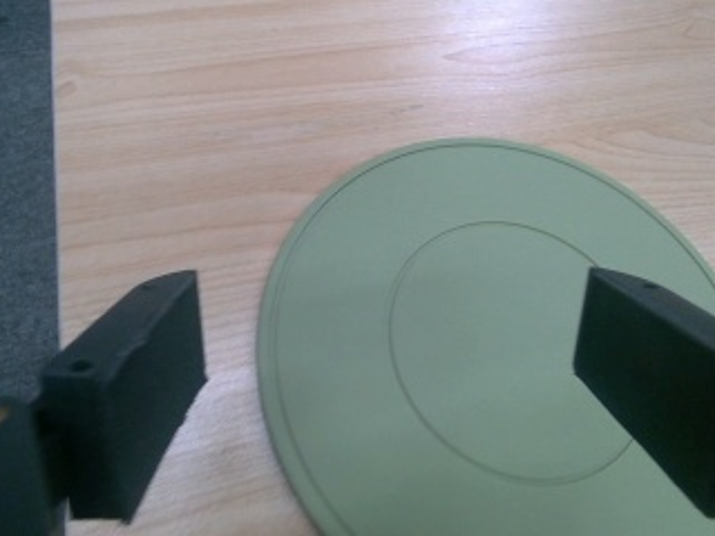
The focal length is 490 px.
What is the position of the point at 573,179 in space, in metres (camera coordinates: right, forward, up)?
(0.082, 0.189, 0.034)

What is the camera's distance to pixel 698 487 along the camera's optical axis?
0.073 m

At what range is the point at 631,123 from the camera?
0.209 meters

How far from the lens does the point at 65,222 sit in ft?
0.539

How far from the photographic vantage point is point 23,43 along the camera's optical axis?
1.048 m

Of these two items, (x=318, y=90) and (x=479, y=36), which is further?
(x=479, y=36)

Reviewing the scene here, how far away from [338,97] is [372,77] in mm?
19

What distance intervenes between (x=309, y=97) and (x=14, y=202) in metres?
0.933

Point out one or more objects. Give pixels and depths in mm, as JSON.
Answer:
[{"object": "plate", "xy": [492, 345], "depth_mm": 158}]

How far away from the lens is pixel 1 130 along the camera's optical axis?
3.102ft

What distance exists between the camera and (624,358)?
0.088 m

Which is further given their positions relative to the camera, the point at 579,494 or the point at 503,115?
the point at 503,115

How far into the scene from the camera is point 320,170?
0.181m

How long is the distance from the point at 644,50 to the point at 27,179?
3.367 feet

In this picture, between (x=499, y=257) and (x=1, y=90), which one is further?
(x=1, y=90)

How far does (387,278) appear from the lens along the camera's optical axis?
16.5 cm

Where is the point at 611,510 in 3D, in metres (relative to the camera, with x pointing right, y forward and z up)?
(0.072, 0.140, -0.069)

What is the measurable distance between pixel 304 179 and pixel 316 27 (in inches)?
3.23
